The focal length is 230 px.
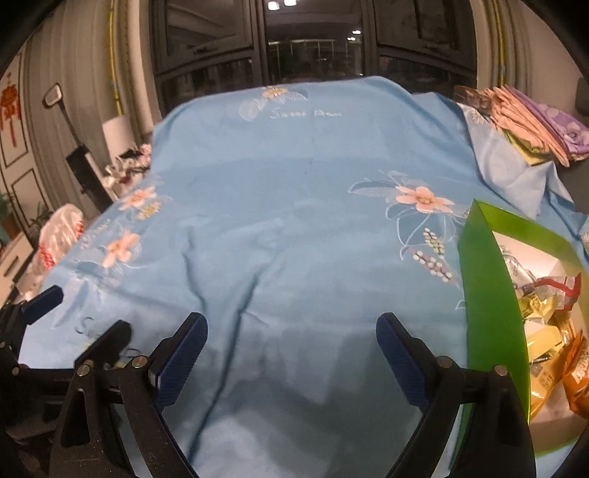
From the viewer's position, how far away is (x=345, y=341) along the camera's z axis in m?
0.166

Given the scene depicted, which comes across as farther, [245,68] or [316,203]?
[245,68]

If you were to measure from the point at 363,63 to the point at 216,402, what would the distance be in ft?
4.347

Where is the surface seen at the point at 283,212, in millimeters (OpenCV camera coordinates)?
(-13, -55, 323)

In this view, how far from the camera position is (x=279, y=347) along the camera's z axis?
6.65 inches

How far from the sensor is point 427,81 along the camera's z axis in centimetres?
81.2

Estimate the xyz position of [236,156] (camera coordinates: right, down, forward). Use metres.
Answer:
(-0.140, -0.235, 0.518)

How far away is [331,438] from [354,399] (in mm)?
33

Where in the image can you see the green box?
[489, 313]

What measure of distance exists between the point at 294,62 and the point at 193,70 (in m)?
0.555

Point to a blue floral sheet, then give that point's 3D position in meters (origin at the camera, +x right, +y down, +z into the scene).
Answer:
(279, 228), at (-0.017, -0.029, 0.293)

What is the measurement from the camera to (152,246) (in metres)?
0.287

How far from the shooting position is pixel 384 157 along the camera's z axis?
462mm

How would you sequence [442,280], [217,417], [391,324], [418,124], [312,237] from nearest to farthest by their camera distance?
[391,324] < [217,417] < [442,280] < [312,237] < [418,124]

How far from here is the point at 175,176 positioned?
0.493 m

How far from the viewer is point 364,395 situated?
13.0 cm

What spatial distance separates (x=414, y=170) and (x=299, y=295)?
0.392 metres

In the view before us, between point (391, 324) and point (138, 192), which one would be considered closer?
point (391, 324)

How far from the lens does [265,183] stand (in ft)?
1.328
